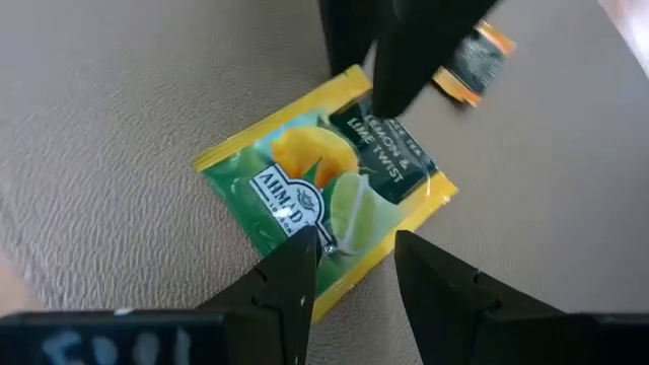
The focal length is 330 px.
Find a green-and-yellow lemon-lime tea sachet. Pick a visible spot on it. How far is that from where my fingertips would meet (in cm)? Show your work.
Where the fingertips would meet: pixel (357, 242), depth ≈ 11.0 cm
Green-and-yellow lemon-lime tea sachet: pixel (328, 167), depth ≈ 10.2 cm
Forward = object depth - fingertip depth = 10.2 - 11.0 = -0.8 cm
Right of the fingertips ≈ -1.0 cm
Down from the fingertips ≈ -2.5 cm
Straight-line distance = √(forward² + right² + down²) = √((-0.8)² + (-1.0)² + (-2.5)²) = 2.8 cm
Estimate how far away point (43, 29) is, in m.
0.09
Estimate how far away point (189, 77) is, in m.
0.10
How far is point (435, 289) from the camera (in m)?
0.08
